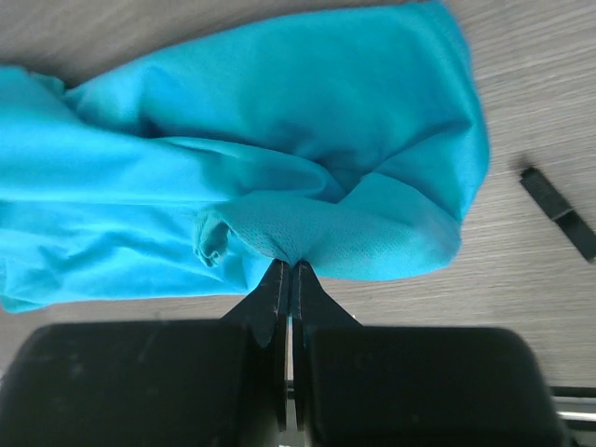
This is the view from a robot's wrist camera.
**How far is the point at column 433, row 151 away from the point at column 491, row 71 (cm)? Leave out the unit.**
5.9

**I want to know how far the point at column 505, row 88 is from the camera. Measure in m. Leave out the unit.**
0.217

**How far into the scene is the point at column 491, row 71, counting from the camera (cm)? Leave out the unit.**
21.4

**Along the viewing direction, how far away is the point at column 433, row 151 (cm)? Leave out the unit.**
21.4

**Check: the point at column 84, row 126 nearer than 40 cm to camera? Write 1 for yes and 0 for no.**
1

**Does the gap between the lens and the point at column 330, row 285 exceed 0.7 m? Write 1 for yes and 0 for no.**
0

